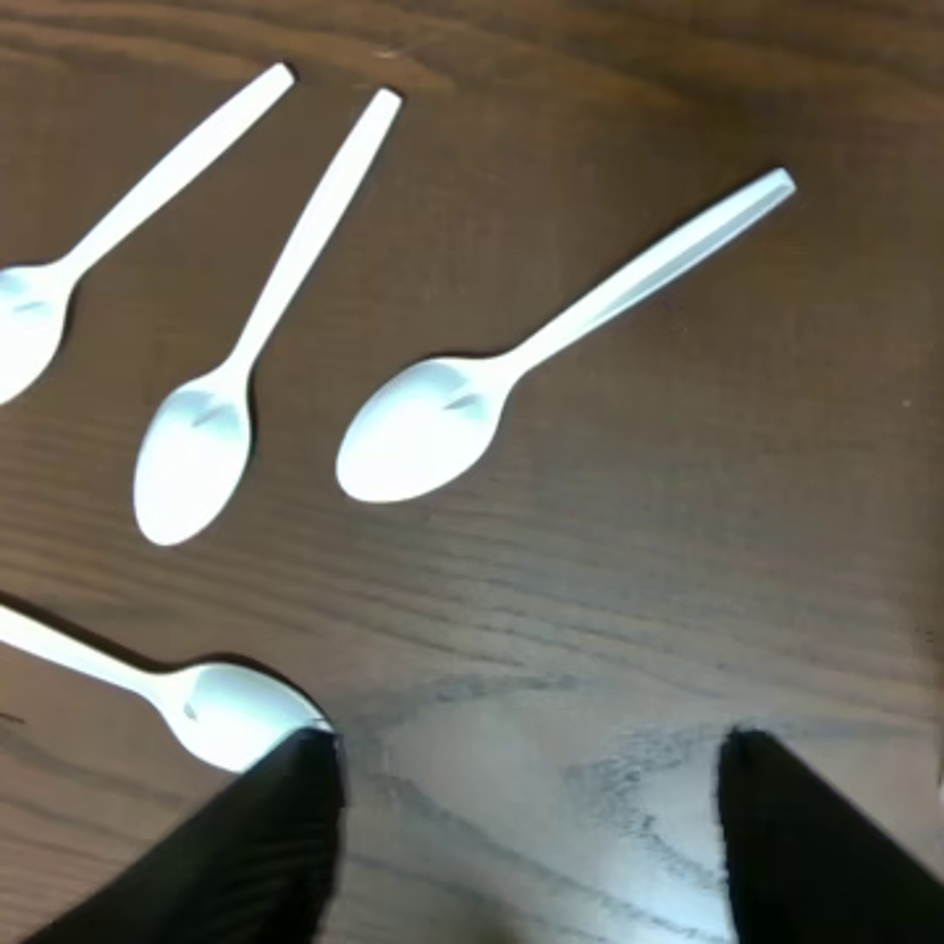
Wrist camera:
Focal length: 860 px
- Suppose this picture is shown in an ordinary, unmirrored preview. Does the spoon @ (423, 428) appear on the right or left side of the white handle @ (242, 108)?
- Right
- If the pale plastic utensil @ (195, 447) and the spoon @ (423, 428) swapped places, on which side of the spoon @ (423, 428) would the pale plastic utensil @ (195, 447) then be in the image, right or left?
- Right
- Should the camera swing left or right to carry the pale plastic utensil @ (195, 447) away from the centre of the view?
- Right
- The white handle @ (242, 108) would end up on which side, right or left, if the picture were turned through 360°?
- Left
